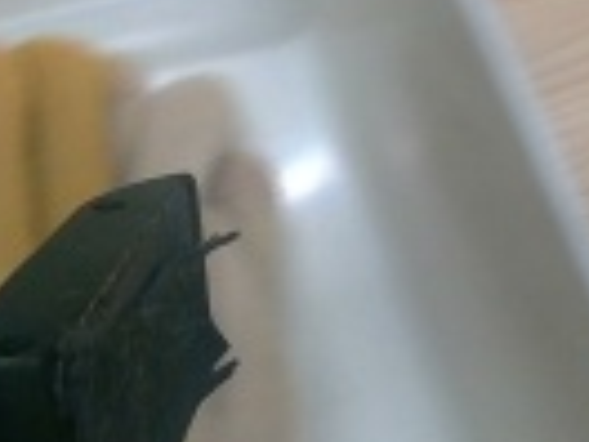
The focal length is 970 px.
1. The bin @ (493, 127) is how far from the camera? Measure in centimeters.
27.3 centimeters, roughly.
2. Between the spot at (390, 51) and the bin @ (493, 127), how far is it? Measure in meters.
I get 0.037 meters.
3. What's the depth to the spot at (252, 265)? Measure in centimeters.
The camera is 23.9 centimeters from the spot at (252, 265).
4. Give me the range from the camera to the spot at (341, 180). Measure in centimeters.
About 26.3 centimeters.
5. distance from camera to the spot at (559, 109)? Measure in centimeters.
Estimated at 27.6 centimeters.
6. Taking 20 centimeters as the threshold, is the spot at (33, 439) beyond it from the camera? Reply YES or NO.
NO.
